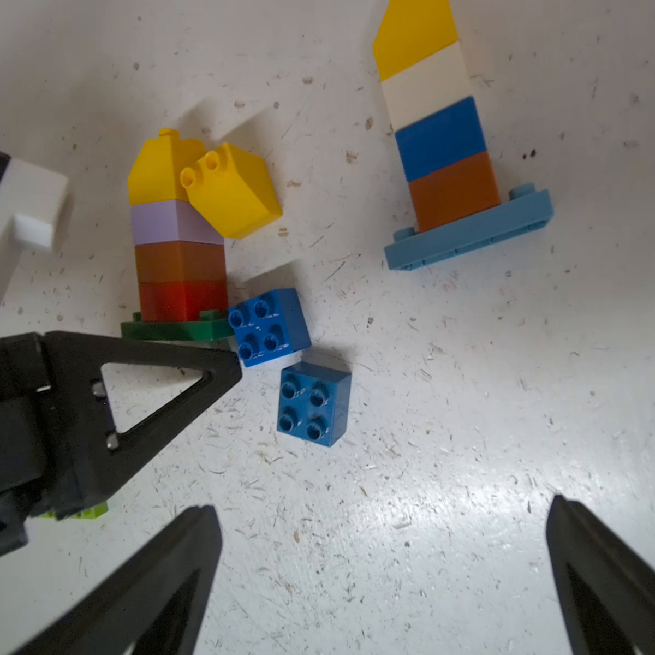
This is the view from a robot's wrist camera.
I'm curious how wide the yellow brick @ (227, 185) is. ~4.1 cm
Camera-to-yellow brick @ (227, 185) range? ~18.1 cm
